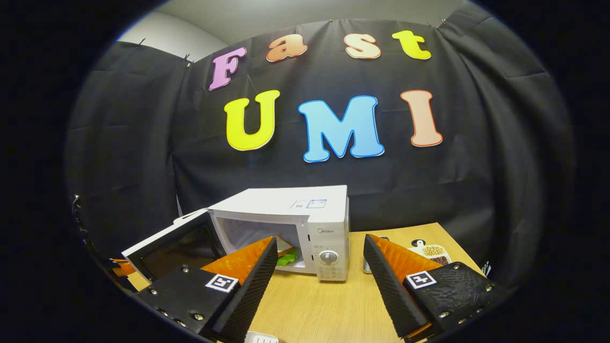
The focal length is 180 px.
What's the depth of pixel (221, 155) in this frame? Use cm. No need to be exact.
84 cm.
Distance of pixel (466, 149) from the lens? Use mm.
527 mm.
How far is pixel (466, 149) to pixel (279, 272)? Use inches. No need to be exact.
37 in.
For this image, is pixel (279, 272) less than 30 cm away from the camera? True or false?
False.
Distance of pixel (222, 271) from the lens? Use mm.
83 mm.
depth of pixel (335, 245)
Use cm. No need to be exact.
35 cm.
